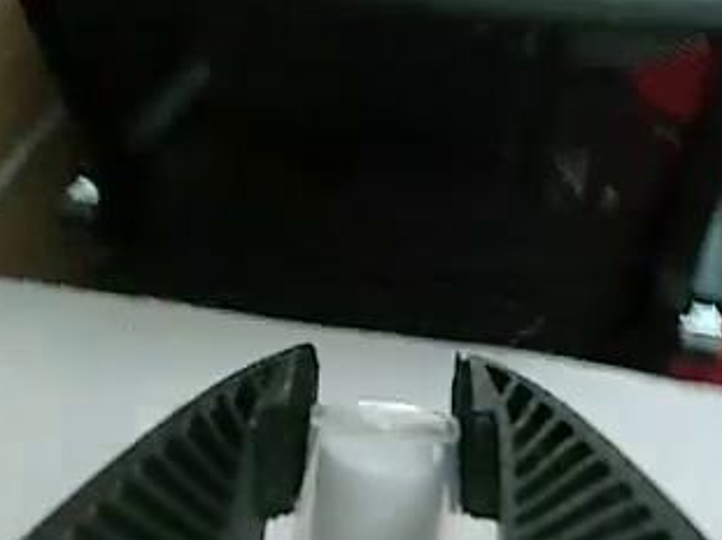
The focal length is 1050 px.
Query: What's the camera depth reading for the spot at (583, 17)?
Result: The distance between the lens and the spot at (583, 17) is 50.4 cm.
Query: What is the true 3D distance from the spot at (266, 343) to the spot at (273, 301)?
Result: The Euclidean distance from the spot at (266, 343) to the spot at (273, 301) measures 24.5 cm.
Query: whats closer to the camera the spot at (331, 24) or the spot at (255, 178)
Result: Between the spot at (331, 24) and the spot at (255, 178), the one closer to the camera is the spot at (331, 24).
Query: Please report the distance between the lens and the spot at (43, 320).
Result: Judging by eye, the spot at (43, 320) is 57.0 cm from the camera.
